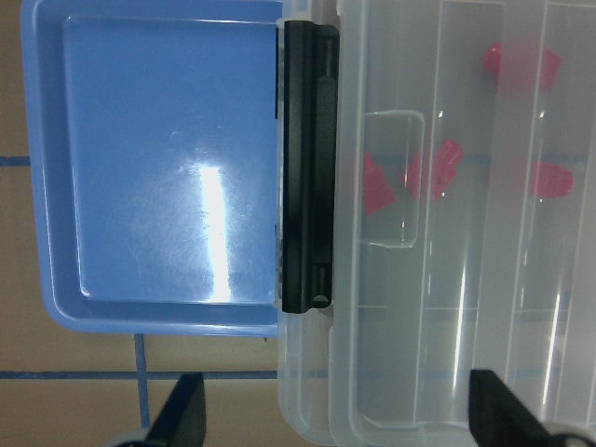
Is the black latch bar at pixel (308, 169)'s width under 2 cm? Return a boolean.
false
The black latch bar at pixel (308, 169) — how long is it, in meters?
0.180
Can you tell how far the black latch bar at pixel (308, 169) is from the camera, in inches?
10.5
